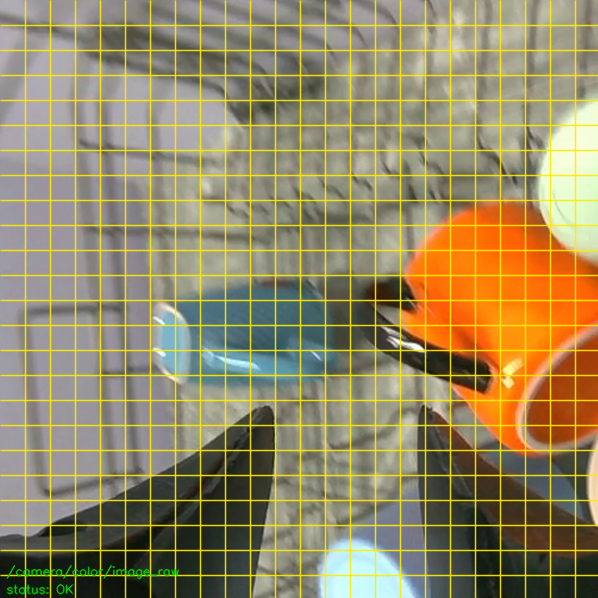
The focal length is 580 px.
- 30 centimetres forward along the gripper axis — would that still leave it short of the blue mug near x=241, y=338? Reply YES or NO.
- NO.
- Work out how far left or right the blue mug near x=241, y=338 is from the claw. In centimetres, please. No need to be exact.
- Should be 7 centimetres left.
